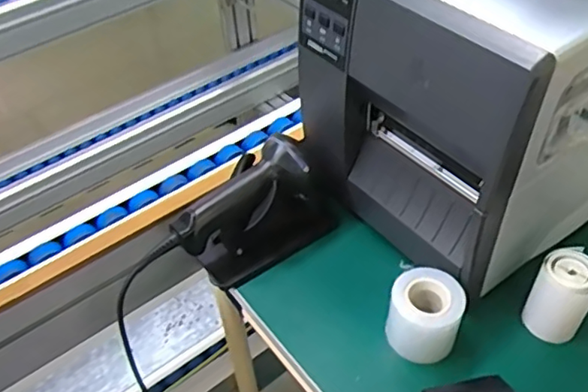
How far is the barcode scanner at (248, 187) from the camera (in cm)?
56.2
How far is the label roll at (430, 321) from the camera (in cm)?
50.2
